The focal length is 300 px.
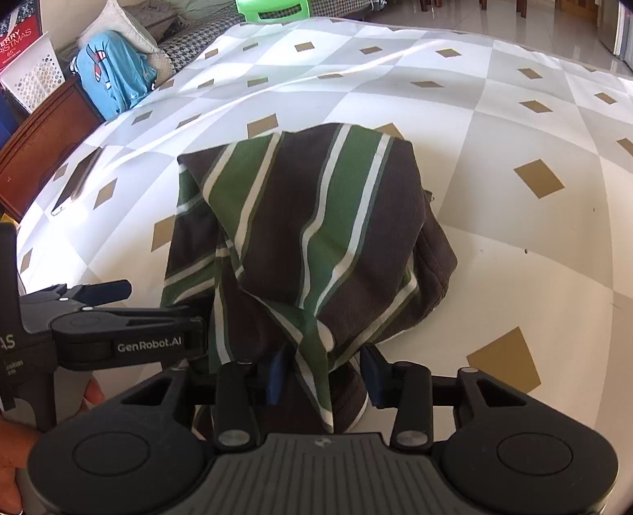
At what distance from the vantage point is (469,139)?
271 mm

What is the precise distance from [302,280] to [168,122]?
1.590ft

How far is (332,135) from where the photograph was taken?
0.656 feet

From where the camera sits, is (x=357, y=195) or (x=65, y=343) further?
(x=357, y=195)

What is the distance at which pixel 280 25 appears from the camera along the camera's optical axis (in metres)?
0.725

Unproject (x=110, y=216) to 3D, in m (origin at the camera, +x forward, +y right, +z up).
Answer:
(0.339, -0.279, 0.061)

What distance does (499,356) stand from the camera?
0.158 meters

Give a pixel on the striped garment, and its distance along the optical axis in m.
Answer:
[319,222], 0.180 m

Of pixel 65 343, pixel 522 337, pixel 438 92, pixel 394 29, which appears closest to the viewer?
pixel 65 343

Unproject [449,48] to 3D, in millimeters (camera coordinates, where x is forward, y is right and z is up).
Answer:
(474, 272, 442)

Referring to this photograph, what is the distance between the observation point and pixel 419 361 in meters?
0.174

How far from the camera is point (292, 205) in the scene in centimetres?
18.5

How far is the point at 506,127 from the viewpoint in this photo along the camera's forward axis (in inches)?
10.67

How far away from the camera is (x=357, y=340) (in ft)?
0.510

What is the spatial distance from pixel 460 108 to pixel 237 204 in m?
0.294

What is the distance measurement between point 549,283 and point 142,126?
660 mm

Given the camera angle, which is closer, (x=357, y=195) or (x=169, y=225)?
(x=357, y=195)

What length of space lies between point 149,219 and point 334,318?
28.8cm
